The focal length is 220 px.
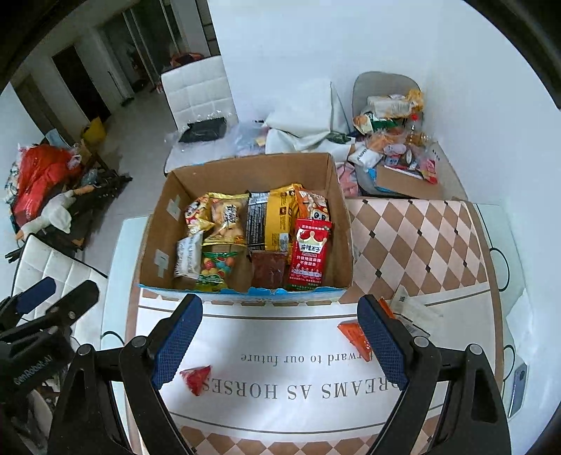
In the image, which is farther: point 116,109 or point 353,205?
point 116,109

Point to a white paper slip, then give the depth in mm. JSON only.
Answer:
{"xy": [414, 308], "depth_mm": 330}

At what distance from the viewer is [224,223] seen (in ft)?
1.303

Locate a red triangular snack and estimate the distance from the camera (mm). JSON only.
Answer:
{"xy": [196, 377], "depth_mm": 311}

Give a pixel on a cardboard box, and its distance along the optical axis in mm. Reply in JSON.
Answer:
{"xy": [157, 224], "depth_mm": 359}

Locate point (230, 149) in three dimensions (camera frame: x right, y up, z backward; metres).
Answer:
(-0.210, 0.383, -0.869)

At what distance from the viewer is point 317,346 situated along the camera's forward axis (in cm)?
32.8

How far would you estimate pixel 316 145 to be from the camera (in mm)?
885

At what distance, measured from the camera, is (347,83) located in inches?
30.24

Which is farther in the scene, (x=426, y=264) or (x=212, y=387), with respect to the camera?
(x=426, y=264)

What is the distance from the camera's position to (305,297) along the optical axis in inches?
11.47

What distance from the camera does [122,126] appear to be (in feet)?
7.368

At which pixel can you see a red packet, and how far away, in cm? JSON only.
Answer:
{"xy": [309, 253], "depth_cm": 35.1}

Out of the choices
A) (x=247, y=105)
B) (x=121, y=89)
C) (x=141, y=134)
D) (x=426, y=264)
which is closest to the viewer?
(x=426, y=264)

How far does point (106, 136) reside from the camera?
221.9 centimetres

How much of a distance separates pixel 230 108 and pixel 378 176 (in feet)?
2.874

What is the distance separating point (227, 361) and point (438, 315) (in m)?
0.406

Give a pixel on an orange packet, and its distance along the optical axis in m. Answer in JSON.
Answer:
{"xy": [352, 334], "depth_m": 0.318}

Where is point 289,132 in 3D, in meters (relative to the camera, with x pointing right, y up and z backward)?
(0.045, 0.459, -0.866)

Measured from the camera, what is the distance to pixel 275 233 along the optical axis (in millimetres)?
378

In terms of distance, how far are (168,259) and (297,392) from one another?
340 millimetres

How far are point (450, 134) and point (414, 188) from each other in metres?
0.316
